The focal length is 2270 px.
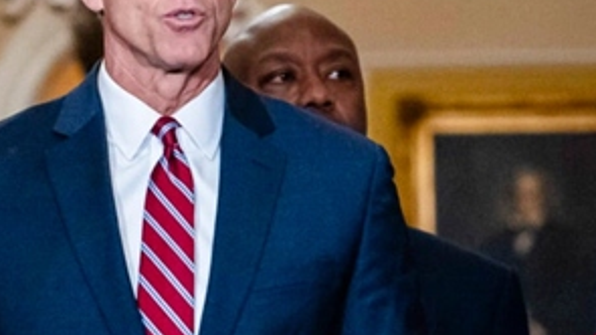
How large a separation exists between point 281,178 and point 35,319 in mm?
360

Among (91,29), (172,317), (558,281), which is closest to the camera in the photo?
(172,317)

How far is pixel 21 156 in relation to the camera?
292cm

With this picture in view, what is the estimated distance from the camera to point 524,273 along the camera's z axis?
41.8 ft

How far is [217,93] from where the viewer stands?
2944 mm

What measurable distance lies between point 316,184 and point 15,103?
1005cm

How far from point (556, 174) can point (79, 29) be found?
28.5 feet

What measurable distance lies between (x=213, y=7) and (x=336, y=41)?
52.1 inches

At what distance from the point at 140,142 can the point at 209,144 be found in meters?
0.09

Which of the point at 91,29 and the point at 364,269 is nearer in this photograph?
the point at 364,269

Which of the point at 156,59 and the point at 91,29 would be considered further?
the point at 91,29

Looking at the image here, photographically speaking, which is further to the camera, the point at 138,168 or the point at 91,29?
the point at 91,29

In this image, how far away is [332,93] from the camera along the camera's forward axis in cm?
413

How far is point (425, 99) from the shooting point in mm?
12937

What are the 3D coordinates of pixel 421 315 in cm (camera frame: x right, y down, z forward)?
(16, 19, 295)

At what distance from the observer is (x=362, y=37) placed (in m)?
12.9

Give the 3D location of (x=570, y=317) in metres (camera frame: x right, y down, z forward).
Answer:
(1.52, 0.84, 12.72)

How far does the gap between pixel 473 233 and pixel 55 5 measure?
10.6 ft

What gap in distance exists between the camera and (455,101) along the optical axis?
12953 millimetres

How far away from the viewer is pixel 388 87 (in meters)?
12.9

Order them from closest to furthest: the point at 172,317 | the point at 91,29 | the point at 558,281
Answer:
the point at 172,317 → the point at 91,29 → the point at 558,281

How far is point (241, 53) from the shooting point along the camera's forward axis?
4228 mm

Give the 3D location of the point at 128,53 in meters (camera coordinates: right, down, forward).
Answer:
(-0.22, -0.15, 2.91)
